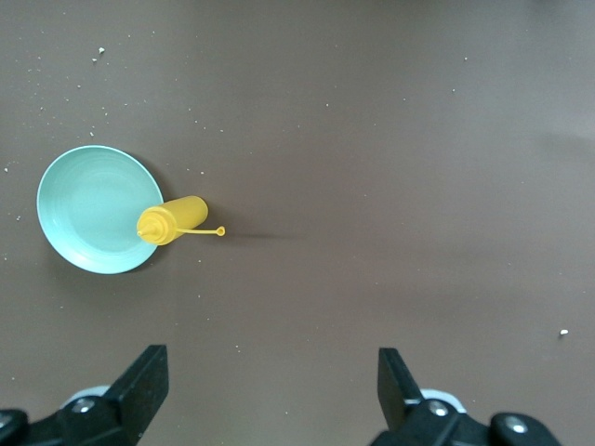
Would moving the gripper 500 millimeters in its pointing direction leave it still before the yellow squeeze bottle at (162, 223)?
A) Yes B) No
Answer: B
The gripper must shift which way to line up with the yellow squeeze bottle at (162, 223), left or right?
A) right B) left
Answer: B
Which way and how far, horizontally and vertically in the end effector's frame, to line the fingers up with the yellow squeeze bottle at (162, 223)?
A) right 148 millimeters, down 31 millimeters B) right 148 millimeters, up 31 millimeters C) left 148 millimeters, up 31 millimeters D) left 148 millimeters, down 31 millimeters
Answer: C
